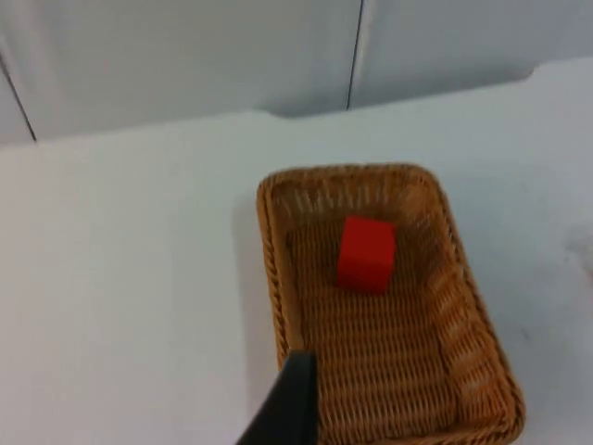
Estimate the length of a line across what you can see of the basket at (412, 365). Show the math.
Actual span ≈ 18.3 cm
Opposite edges: (274, 323), (478, 296)
Span in pixels = √((478 − 274)² + (323 − 296)²) = 206 px
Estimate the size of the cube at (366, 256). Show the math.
Actual span ≈ 6.9 cm
Opposite edges: (361, 291), (372, 220)
Span in pixels = √((372 − 361)² + (291 − 220)²) = 72 px
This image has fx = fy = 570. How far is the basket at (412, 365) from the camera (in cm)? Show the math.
Depth = focal length × actual span / span in pixels = 570 × 18.3 / 206 = 50.6 cm
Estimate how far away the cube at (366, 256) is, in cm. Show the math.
Depth = focal length × actual span / span in pixels = 570 × 6.9 / 72 = 54.6 cm
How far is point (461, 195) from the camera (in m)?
0.659
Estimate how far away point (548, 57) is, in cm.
82.0
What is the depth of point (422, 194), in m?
0.587
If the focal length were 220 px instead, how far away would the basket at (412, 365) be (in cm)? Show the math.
Depth = focal length × actual span / span in pixels = 220 × 18.3 / 206 = 19.5 cm
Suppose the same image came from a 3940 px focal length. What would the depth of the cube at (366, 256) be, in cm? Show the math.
Depth = focal length × actual span / span in pixels = 3940 × 6.9 / 72 = 377.6 cm
